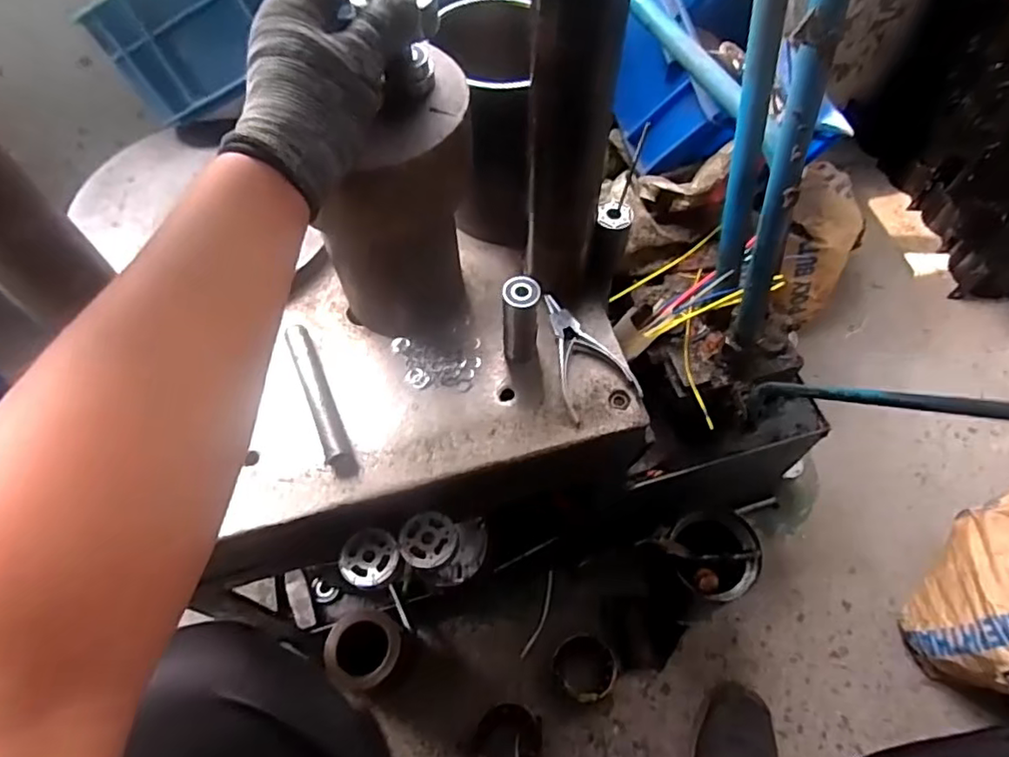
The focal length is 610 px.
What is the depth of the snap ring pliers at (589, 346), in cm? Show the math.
Opposite edges: (545, 295), (641, 400)
Real size parallel to the image plane ≈ 13.5 cm
Size in the image = √((641 - 545)² + (400 - 295)²) = 142 px
Distance = focal length × real size / size in the image = 610 × 13.5 / 142 = 58.0 cm
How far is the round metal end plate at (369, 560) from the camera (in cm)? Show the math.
Opposite edges: (338, 559), (401, 559)
Real size parallel to the image plane ≈ 5.6 cm
Size in the image = 401 - 338 = 63 px
Distance = focal length × real size / size in the image = 610 × 5.6 / 63 = 54.2 cm
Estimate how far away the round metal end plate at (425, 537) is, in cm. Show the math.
Opposite edges: (398, 541), (460, 541)
Real size parallel to the image plane ≈ 5.6 cm
Size in the image = 460 - 398 = 62 px
Distance = focal length × real size / size in the image = 610 × 5.6 / 62 = 55.1 cm
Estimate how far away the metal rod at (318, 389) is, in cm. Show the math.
Opposite edges: (294, 323), (342, 464)
Real size parallel to the image plane ≈ 13.3 cm
Size in the image = √((342 - 294)² + (464 - 323)²) = 149 px
Distance = focal length × real size / size in the image = 610 × 13.3 / 149 = 54.4 cm
